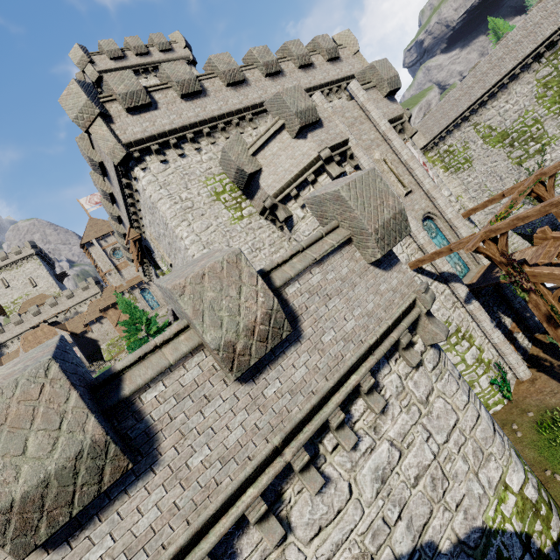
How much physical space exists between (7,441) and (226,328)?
2.79m

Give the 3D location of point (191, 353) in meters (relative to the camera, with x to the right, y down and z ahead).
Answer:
(-1.47, 1.22, 4.63)

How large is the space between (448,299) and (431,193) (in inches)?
224

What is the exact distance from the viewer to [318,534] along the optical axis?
16.3 feet

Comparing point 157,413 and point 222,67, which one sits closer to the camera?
point 157,413

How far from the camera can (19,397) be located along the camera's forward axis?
11.0ft

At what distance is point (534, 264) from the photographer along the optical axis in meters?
11.3

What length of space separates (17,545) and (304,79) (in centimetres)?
2357

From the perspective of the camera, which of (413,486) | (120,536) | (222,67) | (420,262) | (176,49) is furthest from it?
(176,49)

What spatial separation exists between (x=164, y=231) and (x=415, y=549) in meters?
15.2

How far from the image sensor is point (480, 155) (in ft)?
106

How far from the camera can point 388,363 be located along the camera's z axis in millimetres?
6527

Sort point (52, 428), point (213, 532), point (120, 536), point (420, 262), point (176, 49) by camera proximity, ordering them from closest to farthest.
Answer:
1. point (52, 428)
2. point (120, 536)
3. point (213, 532)
4. point (420, 262)
5. point (176, 49)

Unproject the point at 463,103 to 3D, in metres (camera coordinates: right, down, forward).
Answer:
(20.06, -19.29, 30.64)

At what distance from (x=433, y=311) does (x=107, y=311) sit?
44.7 metres

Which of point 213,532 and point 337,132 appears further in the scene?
point 337,132

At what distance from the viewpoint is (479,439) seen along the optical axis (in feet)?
22.4

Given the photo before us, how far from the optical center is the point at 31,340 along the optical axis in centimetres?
4094

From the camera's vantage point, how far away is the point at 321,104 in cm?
1371

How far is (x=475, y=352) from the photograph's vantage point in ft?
43.4

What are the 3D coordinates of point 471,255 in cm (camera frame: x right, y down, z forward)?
(1032, -135, 1511)

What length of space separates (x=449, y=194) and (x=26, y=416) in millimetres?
19145
